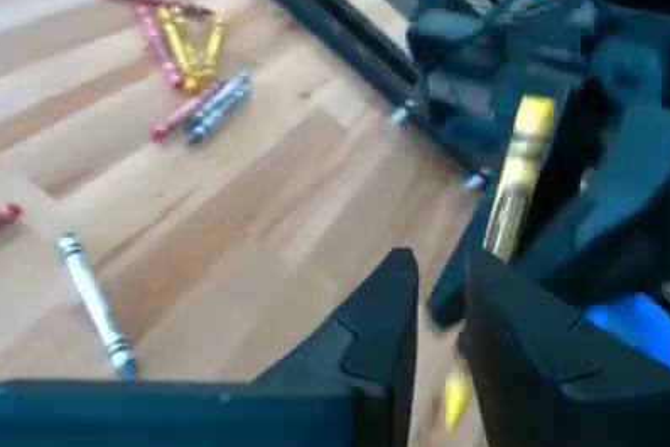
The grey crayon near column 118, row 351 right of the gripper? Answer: nope
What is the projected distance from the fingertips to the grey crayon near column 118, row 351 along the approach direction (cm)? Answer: 14.1 cm
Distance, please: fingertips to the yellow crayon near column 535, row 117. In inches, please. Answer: 2.7 in
